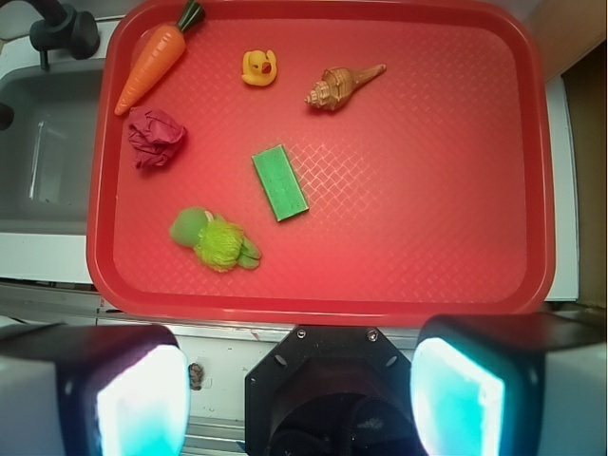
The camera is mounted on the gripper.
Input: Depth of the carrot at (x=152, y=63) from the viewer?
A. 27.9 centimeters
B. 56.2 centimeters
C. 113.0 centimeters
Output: A
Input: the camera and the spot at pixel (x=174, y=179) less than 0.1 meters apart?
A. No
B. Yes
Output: A
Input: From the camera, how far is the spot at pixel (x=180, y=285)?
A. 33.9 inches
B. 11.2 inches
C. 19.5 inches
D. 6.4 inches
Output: B
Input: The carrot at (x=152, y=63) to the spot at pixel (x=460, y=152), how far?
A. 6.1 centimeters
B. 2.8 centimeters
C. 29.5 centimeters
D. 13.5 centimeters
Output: C
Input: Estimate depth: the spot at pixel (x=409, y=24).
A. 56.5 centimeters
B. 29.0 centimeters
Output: B
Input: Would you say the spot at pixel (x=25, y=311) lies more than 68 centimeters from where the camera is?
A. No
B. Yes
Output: A
